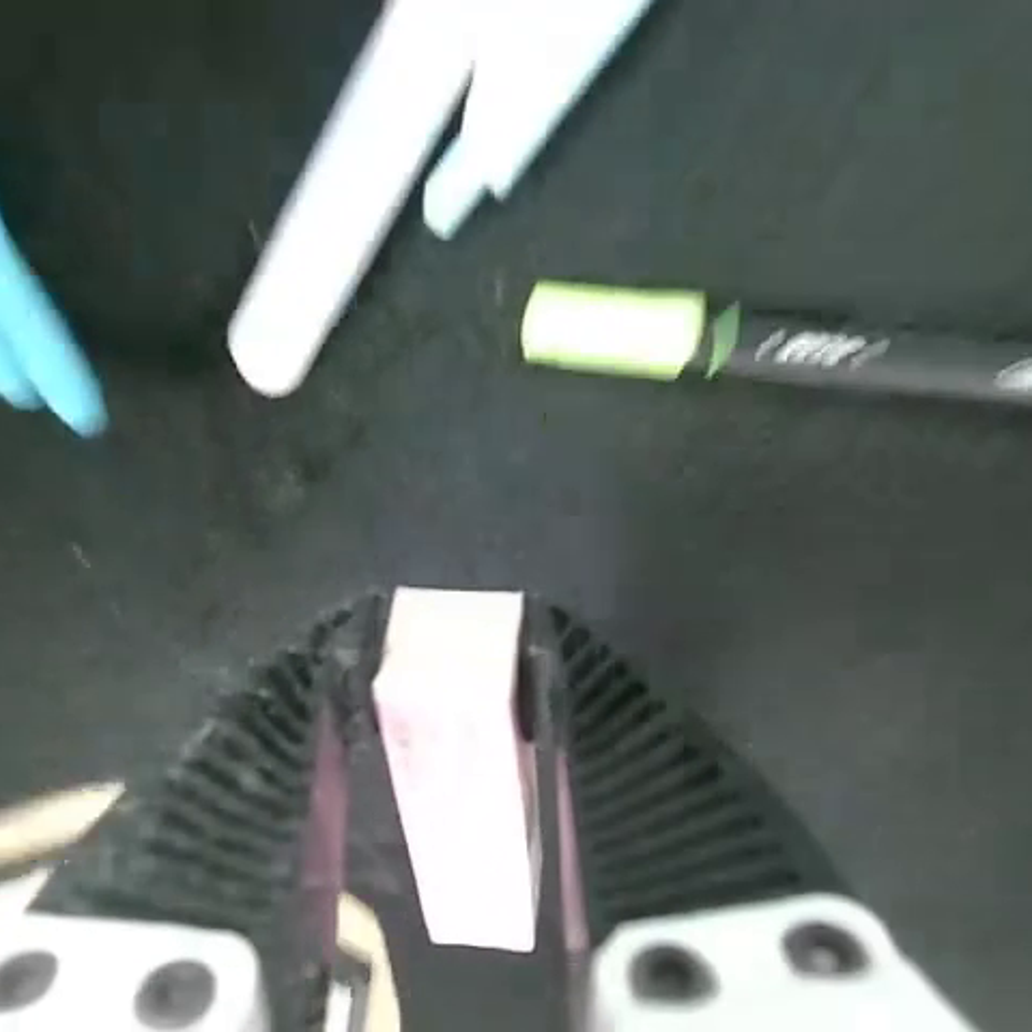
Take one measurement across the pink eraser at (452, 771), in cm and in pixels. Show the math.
Actual size ~ 1.9 cm
Edge pixels: (392, 776), (533, 765)
Apparent size = sqrt((533 - 392)**2 + (776 - 765)**2) = 141 px
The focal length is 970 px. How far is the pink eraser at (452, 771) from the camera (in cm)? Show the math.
Distance = focal length * actual size / apparent size = 970 * 1.9 / 141 = 13.1 cm
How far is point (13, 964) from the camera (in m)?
0.07
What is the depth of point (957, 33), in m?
0.14
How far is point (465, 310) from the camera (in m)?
0.15
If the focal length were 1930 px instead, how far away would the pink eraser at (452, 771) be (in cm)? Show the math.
Distance = focal length * actual size / apparent size = 1930 * 1.9 / 141 = 26.0 cm
